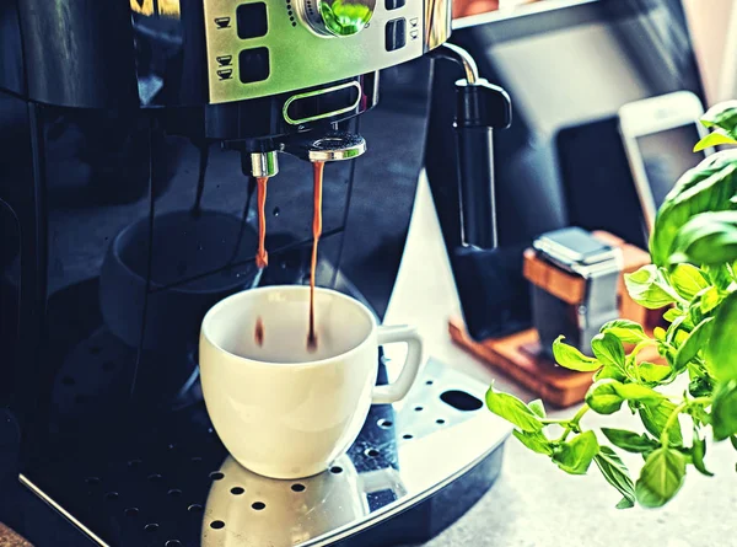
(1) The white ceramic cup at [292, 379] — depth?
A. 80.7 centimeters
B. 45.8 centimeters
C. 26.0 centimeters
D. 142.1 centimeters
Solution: A
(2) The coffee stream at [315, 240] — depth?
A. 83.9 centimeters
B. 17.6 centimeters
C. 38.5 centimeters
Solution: A
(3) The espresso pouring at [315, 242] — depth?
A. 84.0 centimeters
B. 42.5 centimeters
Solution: A
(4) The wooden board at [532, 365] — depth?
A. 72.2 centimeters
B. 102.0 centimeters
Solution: B
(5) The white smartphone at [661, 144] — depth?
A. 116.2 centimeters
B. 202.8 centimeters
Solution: A
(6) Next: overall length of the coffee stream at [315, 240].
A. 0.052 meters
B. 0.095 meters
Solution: B
